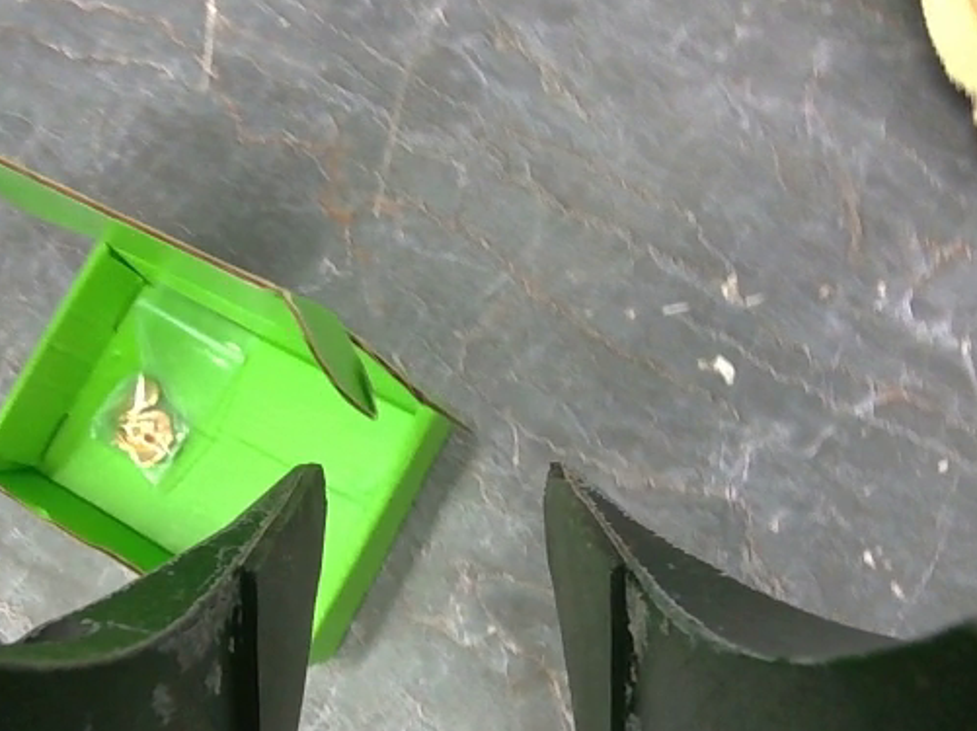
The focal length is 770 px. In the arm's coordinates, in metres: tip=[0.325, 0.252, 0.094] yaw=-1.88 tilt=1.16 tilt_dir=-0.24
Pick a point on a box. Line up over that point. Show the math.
Box: at (266, 384)
Going straight down, the gripper lands at: (479, 525)
Error right in the picture ≈ -0.067 m
Error up in the picture ≈ 0.047 m
Picture right, in the arm's axes = (cos(yaw), sin(yaw)) = (cos(-1.88), sin(-1.88)) = (-0.304, -0.953)
Picture up, in the arm's axes = (-sin(yaw), cos(yaw)) = (0.953, -0.304)
Move = error right × picture right + error up × picture up = -0.067 × (-0.304, -0.953) + 0.047 × (0.953, -0.304) = (0.065, 0.050) m
Target = tip + move = (0.325, 0.252) + (0.065, 0.050) = (0.390, 0.302) m
Distance to move = √(0.065² + 0.050²) = 0.082 m
Lined up before moving (within 0.02 m)? 0.082 ≥ 0.02, so no
